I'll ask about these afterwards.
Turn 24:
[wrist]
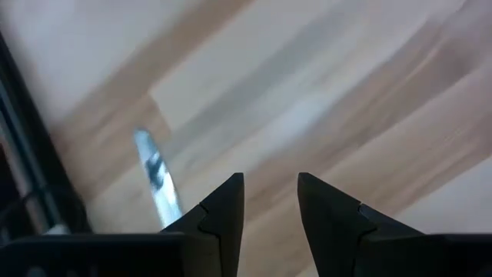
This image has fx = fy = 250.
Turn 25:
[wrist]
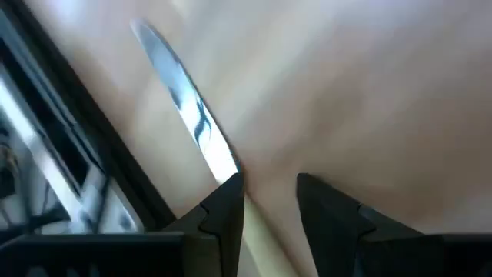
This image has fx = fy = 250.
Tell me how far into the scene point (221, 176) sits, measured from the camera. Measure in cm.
13.5
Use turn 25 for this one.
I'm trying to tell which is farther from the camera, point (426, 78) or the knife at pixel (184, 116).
knife at pixel (184, 116)
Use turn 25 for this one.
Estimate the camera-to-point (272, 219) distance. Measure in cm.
12.6
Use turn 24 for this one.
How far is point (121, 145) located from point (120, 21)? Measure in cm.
11.3
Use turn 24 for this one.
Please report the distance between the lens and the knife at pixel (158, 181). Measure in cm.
19.7
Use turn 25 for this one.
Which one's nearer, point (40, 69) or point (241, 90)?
point (241, 90)
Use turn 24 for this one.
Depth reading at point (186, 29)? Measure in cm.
20.6
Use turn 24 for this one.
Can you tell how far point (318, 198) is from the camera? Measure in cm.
8.2
